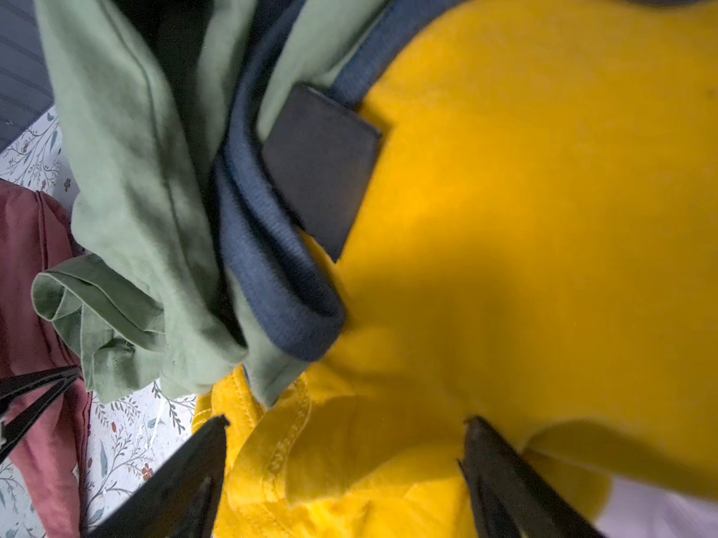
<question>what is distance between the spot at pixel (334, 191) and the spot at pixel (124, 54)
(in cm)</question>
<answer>6.0 cm.</answer>
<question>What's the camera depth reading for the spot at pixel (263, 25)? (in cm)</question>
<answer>9.9 cm.</answer>
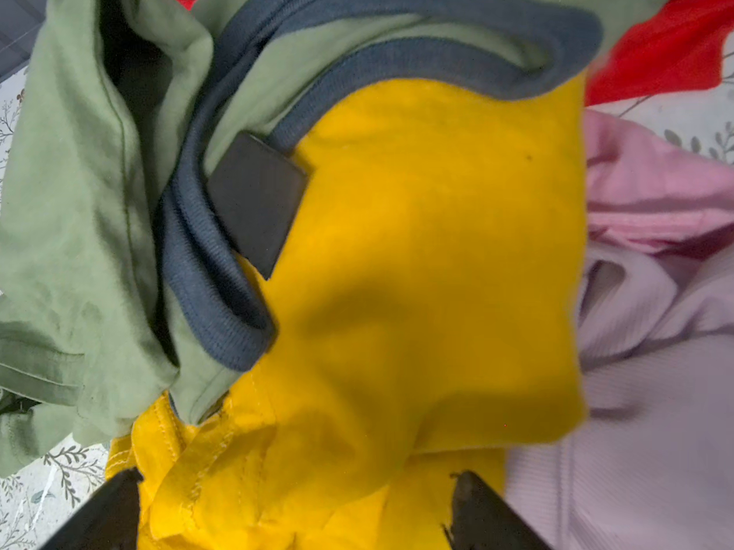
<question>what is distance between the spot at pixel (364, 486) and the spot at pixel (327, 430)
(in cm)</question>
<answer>2.1 cm.</answer>
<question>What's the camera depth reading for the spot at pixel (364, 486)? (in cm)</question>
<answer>13.4 cm.</answer>
